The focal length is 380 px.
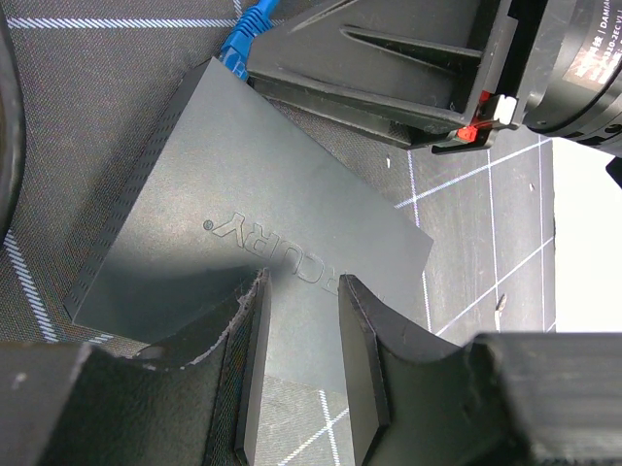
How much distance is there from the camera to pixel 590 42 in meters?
0.137

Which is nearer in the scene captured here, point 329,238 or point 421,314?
point 329,238

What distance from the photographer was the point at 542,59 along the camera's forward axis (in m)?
0.127

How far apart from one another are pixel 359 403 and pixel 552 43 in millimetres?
130

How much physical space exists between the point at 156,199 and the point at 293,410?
13.8cm

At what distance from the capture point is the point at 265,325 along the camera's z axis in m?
0.134

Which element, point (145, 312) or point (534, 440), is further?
point (145, 312)

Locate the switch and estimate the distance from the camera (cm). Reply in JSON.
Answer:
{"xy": [262, 194], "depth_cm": 14.9}

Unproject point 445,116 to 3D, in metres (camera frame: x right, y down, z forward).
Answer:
(0.045, -0.040, 0.127)

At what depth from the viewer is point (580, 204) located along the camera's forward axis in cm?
42.9

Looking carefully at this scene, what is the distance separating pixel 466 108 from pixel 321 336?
0.112m

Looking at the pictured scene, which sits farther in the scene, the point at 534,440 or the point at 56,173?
the point at 56,173

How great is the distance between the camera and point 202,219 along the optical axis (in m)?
0.134

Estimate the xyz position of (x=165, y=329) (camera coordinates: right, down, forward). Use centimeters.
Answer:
(-5.0, 3.2, 12.9)

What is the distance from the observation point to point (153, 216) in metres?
0.123

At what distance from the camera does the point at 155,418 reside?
0.156 ft

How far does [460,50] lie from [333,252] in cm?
9.4

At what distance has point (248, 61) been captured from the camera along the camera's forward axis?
0.440 ft
